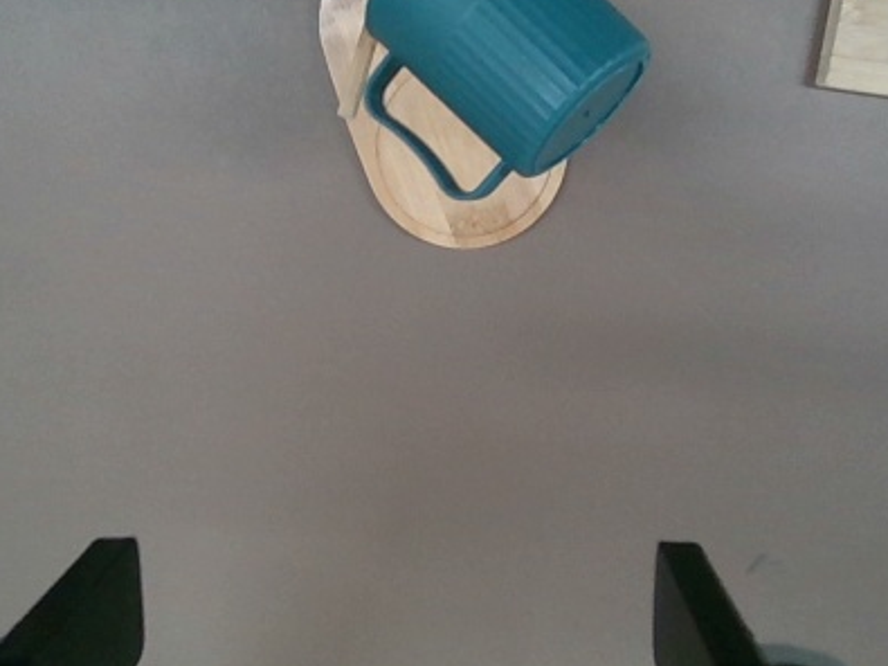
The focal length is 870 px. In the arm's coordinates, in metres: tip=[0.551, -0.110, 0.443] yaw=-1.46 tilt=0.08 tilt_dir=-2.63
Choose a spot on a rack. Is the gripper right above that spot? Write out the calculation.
Rack: at (491, 221)
Going straight down, the gripper lands at: (416, 248)
Error right in the picture ≈ 0.051 m
Error up in the picture ≈ 0.019 m
Picture right, in the arm's axes = (cos(yaw), sin(yaw)) = (cos(-1.46), sin(-1.46)) = (0.111, -0.994)
Picture up, in the arm's axes = (-sin(yaw), cos(yaw)) = (0.994, 0.111)
Move = error right × picture right + error up × picture up = 0.051 × (0.111, -0.994) + 0.019 × (0.994, 0.111) = (0.025, -0.049) m
Goal = tip + move = (0.551, -0.110) + (0.025, -0.049) = (0.576, -0.159) m
Distance to move = √(0.025² + (-0.049)²) = 0.055 m
Lined up (within 0.02 m)? 0.055 ≥ 0.02, so no
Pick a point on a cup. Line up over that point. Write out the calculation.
Cup: at (509, 41)
Going straight down, the gripper lands at: (416, 248)
Error right in the picture ≈ 0.041 m
Error up in the picture ≈ 0.117 m
Picture right, in the arm's axes = (cos(yaw), sin(yaw)) = (cos(-1.46), sin(-1.46)) = (0.111, -0.994)
Picture up, in the arm's axes = (-sin(yaw), cos(yaw)) = (0.994, 0.111)
Move = error right × picture right + error up × picture up = 0.041 × (0.111, -0.994) + 0.117 × (0.994, 0.111) = (0.121, -0.028) m
Goal = tip + move = (0.551, -0.110) + (0.121, -0.028) = (0.672, -0.138) m
Distance to move = √(0.121² + (-0.028)²) = 0.124 m
Lined up to begin with (within 0.02 m)? 0.124 ≥ 0.02, so no
